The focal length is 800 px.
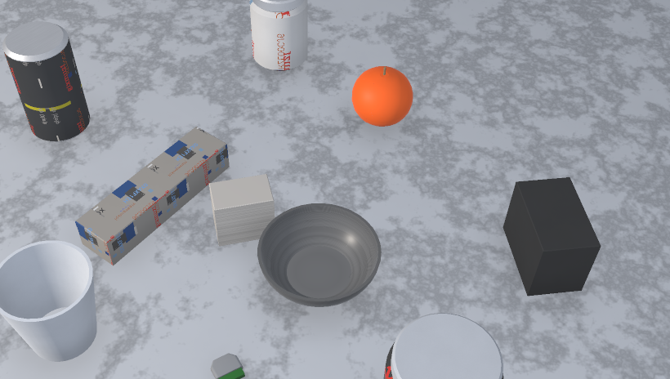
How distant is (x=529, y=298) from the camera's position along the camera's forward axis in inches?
30.62

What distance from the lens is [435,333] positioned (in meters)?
0.59

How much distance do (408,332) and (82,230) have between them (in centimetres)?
36.1

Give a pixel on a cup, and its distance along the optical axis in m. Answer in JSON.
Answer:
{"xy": [47, 292], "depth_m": 0.736}

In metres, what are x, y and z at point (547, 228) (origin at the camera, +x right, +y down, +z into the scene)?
(0.196, 0.036, 0.744)

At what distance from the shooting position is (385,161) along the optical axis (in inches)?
35.32

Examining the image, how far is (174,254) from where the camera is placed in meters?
0.80

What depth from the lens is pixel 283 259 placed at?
2.598 feet

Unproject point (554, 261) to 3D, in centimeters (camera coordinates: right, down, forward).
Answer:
(20.2, 6.7, 74.1)

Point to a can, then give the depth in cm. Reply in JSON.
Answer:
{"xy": [47, 80], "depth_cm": 83.6}

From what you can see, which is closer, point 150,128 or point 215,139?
point 215,139

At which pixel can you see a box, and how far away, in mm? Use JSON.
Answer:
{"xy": [550, 236], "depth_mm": 738}

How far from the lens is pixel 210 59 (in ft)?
3.31

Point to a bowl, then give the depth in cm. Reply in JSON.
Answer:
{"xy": [319, 254], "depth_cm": 80.2}

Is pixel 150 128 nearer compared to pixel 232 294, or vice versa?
pixel 232 294

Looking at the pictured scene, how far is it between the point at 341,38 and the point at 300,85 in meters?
0.11

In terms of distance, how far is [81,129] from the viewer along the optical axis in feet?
2.97

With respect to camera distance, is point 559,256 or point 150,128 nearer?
point 559,256

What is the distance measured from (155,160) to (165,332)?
7.50 inches

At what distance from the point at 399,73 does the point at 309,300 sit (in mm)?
310

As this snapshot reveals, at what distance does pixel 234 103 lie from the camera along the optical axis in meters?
0.95
